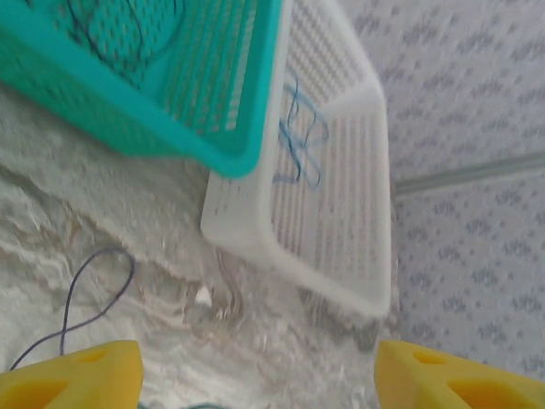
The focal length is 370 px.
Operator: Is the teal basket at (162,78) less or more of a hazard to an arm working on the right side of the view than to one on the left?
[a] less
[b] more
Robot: a
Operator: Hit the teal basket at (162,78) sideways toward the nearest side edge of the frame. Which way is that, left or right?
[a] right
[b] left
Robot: b
